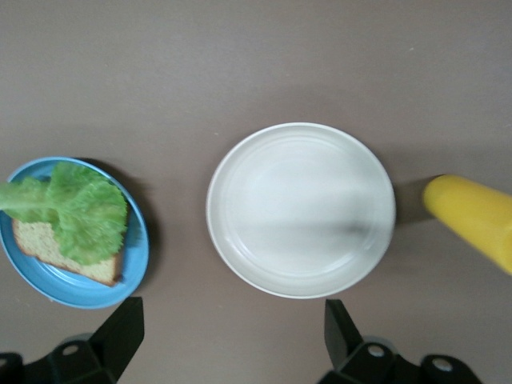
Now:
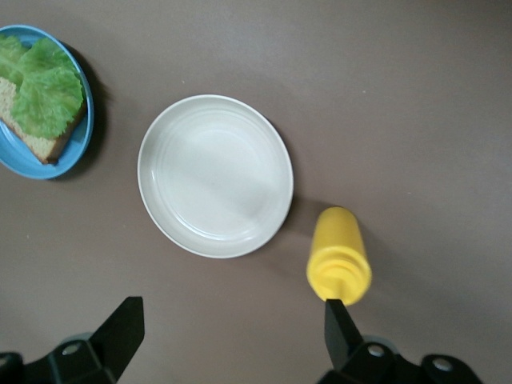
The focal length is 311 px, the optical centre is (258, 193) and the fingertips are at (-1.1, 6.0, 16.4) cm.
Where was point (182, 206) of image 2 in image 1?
[274, 256]
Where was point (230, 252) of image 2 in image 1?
[349, 278]
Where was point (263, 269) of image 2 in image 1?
[387, 277]
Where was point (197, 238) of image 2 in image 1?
[306, 281]
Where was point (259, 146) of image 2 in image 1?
[328, 156]
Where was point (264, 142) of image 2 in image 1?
[332, 151]
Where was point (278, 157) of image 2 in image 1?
[355, 157]
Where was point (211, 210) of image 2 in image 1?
[306, 246]
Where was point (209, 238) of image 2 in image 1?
[318, 274]
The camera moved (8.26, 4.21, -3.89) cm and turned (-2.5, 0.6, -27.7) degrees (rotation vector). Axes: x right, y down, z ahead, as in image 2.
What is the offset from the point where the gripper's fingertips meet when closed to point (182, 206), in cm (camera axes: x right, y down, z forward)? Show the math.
In image 1: (274, 256)
Lens distortion: small
Without the rotation = (274, 256) rotated by (2.5, -0.6, 27.7) degrees = (243, 242)
Parallax in x = 243 - 182 = 61 px
Pixels from centre = 243 - 258 = -15 px
Depth = (focal length * move right - pixels from centre * move ahead) / parallax = (311 * 8.26 - (-15) * (-3.89)) / 61 = (2568.86 - 58.35) / 61 = 2510.51 / 61 = 41.2 cm
Right of the camera = (x - centre x) * depth / focal length = (182 - 258) * 41.2 / 311 = -10.1 cm
Down from the camera = (y - centre y) * depth / focal length = (206 - 193) * 41.2 / 311 = 1.7 cm
From the fingertips = (right, down, depth) - fingertips = (-10.1, 1.7, 41.2) - (-1.1, 6.0, 16.4) = (-9.0, -4.3, 24.8) cm
Would closing now pinch that exact spot? no
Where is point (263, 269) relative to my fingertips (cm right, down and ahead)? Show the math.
In image 1: (387, 277)
Lens distortion: small
Without the rotation = (387, 277) rotated by (2.5, -0.6, 27.7) degrees = (332, 311)
Parallax in x = 332 - 263 = 69 px
Pixels from centre = 332 - 258 = 74 px
Depth = (focal length * move right - pixels from centre * move ahead) / parallax = (311 * 8.26 - 74 * (-3.89)) / 69 = (2568.86 - (-287.86)) / 69 = 2856.72 / 69 = 41.4 cm
Right of the camera = (x - centre x) * depth / focal length = (263 - 258) * 41.4 / 311 = 0.7 cm
Down from the camera = (y - centre y) * depth / focal length = (269 - 193) * 41.4 / 311 = 10.1 cm
From the fingertips = (right, down, depth) - fingertips = (0.7, 10.1, 41.4) - (-1.1, 6.0, 16.4) = (1.8, 4.1, 25.0) cm
Would closing now pinch that exact spot? no
